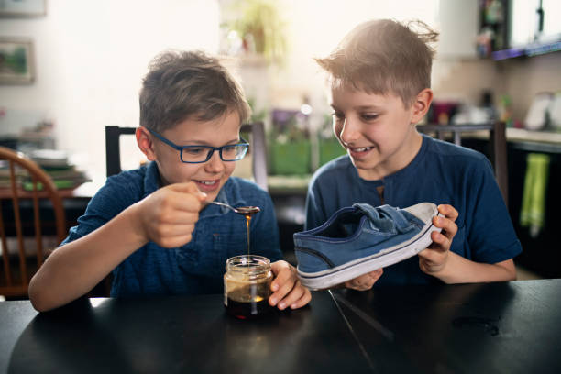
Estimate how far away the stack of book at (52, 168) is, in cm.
216.8
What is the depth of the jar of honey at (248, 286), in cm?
69.7
